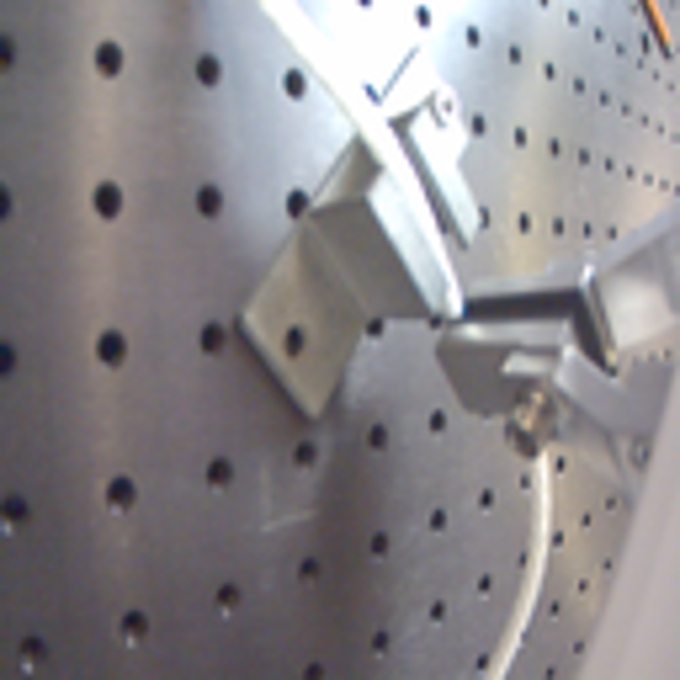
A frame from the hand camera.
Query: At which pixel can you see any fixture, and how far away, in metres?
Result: (358, 241), 0.13 m
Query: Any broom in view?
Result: Nope.
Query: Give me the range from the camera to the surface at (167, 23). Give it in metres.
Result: Around 0.12 m.
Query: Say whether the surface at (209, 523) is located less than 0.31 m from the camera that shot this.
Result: Yep.
